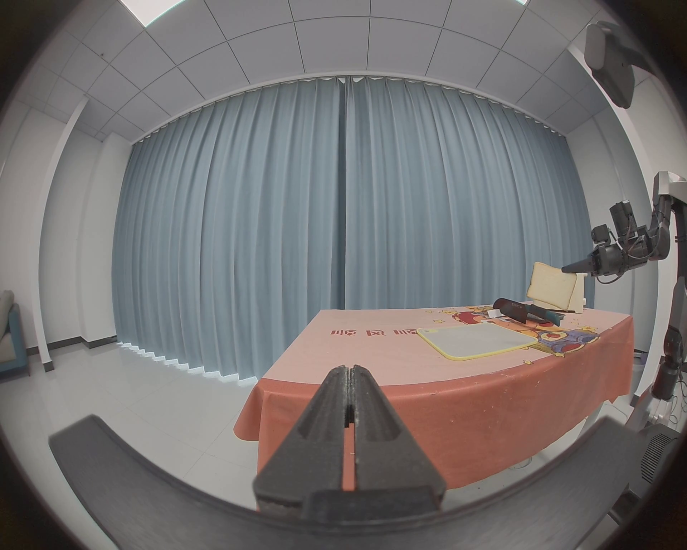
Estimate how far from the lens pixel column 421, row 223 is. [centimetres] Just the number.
128.0
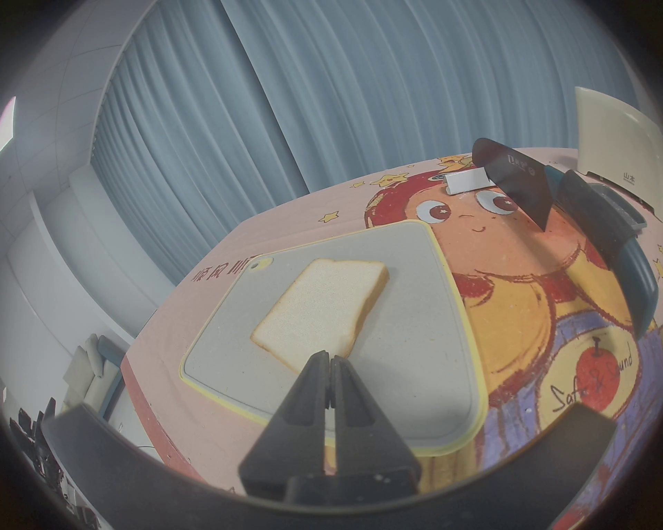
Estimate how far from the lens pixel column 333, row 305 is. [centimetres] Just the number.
12.3
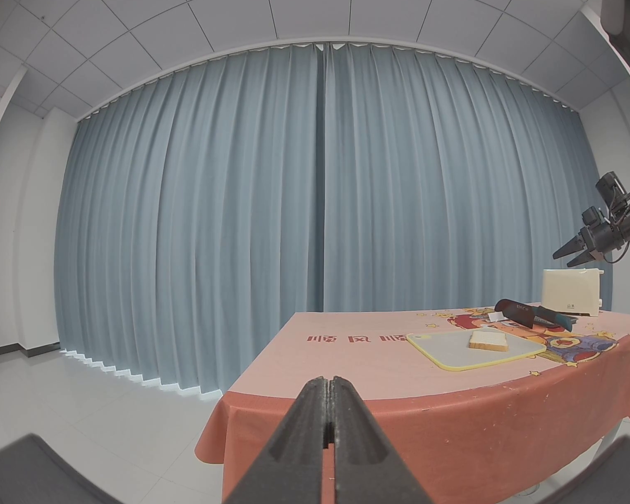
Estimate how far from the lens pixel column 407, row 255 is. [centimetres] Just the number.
126.5
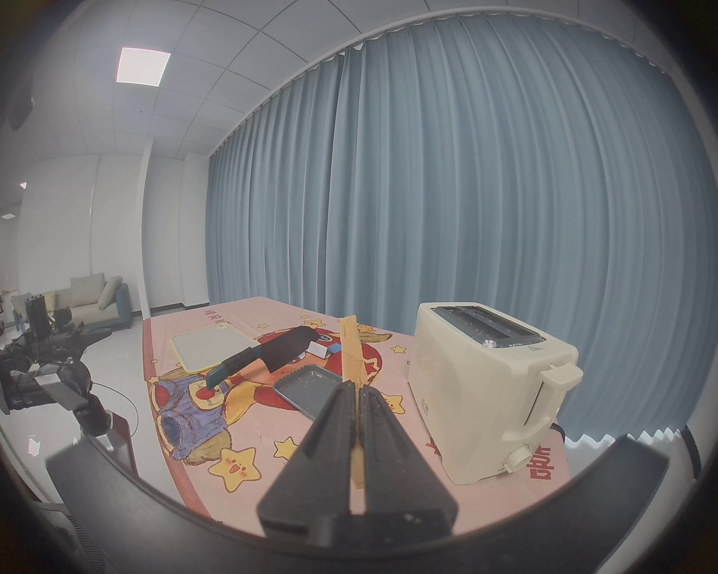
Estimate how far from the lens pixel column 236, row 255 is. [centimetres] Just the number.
216.4
